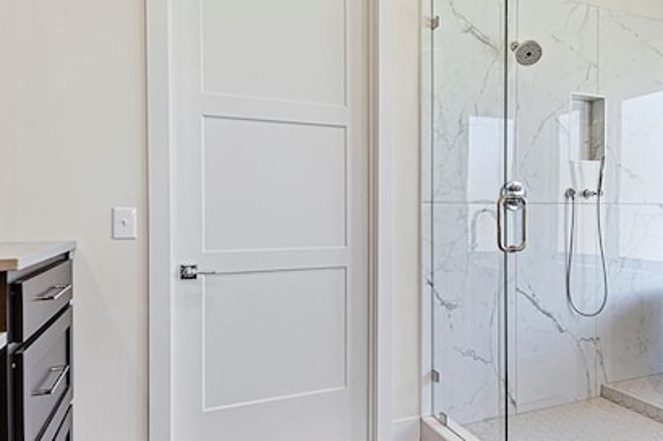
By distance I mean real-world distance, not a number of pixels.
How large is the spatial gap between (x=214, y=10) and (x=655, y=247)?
2474 mm

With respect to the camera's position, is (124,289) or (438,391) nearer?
(124,289)

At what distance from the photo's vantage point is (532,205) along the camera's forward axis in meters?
2.43

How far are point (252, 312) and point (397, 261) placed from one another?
697 millimetres

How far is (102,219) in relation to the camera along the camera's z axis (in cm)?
199

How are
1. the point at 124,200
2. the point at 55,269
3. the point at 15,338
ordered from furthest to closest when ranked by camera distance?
the point at 124,200
the point at 55,269
the point at 15,338

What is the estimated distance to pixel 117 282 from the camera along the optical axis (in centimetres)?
201

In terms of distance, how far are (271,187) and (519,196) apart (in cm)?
113

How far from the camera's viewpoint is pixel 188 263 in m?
2.17

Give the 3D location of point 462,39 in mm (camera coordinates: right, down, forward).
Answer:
(628, -858, 2394)

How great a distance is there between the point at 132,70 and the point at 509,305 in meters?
1.90

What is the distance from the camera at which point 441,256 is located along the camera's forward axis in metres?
2.47

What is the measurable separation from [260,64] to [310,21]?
1.01 feet

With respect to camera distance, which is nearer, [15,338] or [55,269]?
[15,338]

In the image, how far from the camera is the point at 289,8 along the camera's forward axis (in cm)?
227

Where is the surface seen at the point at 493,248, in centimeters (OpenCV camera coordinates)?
(77, 13, 236)

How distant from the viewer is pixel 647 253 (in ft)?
8.57

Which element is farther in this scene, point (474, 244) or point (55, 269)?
point (474, 244)

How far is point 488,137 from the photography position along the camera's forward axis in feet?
7.77

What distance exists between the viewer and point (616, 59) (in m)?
2.59

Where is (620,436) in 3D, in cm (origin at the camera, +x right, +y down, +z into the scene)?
(128, 96, 218)

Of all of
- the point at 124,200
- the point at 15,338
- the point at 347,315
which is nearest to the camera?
the point at 15,338

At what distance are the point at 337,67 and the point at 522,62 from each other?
0.88 m
